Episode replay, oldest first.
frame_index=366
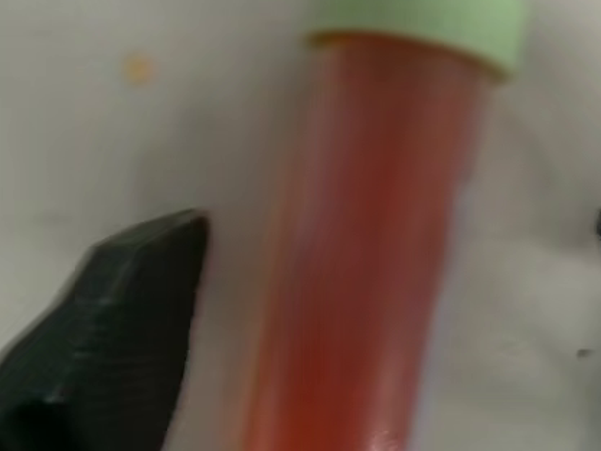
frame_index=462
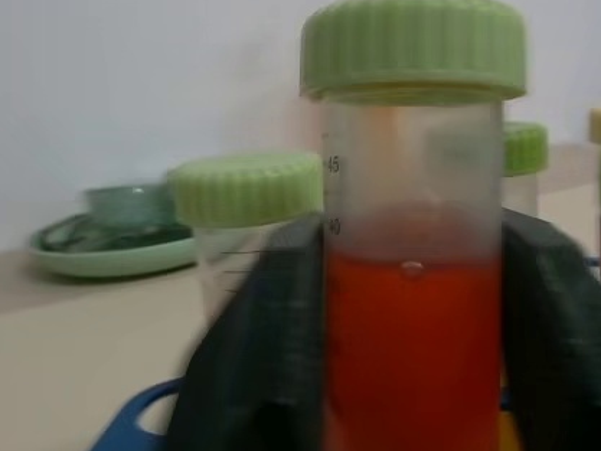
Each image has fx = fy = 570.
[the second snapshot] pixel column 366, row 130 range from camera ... 8 centimeters
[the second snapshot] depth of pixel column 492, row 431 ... 9 centimeters
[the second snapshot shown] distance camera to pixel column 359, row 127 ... 8 centimeters
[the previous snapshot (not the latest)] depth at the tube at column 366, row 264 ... 9 centimeters
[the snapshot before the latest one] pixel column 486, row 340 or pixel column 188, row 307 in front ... Pixel column 188, row 307
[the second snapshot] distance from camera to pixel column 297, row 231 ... 10 centimeters
